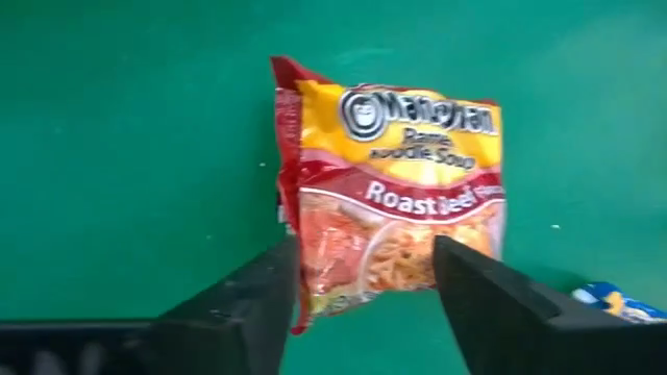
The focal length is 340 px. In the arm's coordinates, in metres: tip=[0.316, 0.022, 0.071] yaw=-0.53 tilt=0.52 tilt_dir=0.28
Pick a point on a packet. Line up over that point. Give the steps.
Packet: at (391, 198)
Spot straight below the gripper: (337, 240)
Error right in the image ≈ 0.024 m
Error up in the image ≈ 0.016 m
Image right, in the arm's axes = (cos(yaw), sin(yaw)) = (cos(-0.53), sin(-0.53)) = (0.863, -0.506)
Image up, in the arm's axes = (-sin(yaw), cos(yaw)) = (0.506, 0.863)
Move = error right · image right + error up · image up = 0.024 · (0.863, -0.506) + 0.016 · (0.506, 0.863) = (0.029, 0.002) m
New position = tip + move = (0.316, 0.022) + (0.029, 0.002) = (0.345, 0.024) m
Length of the move = √(0.029² + 0.002²) = 0.029 m
Lined up before moving (within 0.02 m)? 0.029 ≥ 0.02, so no
